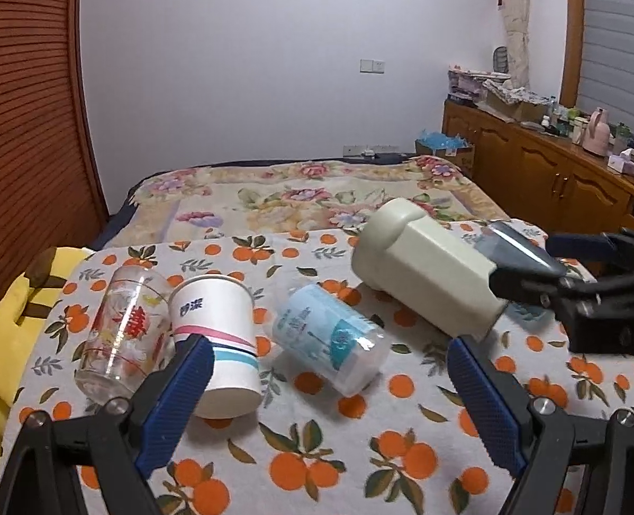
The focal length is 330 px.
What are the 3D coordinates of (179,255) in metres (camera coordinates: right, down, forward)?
(-0.162, -0.001, 0.358)

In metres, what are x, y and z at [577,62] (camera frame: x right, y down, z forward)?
(1.558, -1.177, 1.208)

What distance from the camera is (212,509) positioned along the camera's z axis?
0.476 ft

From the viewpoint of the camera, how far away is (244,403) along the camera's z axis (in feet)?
0.62

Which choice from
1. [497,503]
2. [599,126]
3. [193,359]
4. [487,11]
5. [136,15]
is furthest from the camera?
[487,11]

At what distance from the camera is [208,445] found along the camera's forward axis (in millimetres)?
183

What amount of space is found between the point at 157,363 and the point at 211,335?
2.87 inches

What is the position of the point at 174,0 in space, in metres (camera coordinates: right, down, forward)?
(-0.883, -1.526, 1.348)

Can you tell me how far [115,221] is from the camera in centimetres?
93.3

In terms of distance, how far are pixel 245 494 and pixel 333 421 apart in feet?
0.26

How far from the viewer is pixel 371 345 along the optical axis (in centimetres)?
19.8

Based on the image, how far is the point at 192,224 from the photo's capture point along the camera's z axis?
2.919ft

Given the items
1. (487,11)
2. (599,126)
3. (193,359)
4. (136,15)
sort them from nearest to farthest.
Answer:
(193,359) → (599,126) → (136,15) → (487,11)

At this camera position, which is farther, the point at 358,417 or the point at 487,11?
the point at 487,11

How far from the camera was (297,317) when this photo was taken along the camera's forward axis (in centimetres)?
21.9

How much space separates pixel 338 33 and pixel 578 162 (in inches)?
61.74

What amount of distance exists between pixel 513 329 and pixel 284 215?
2.641 ft

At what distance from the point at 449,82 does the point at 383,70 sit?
532 millimetres

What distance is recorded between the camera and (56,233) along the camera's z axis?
0.73 meters

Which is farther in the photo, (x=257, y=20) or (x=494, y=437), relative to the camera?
(x=257, y=20)

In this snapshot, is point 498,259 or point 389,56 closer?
point 498,259

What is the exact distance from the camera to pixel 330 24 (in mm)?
1648

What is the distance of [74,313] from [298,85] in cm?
196.8
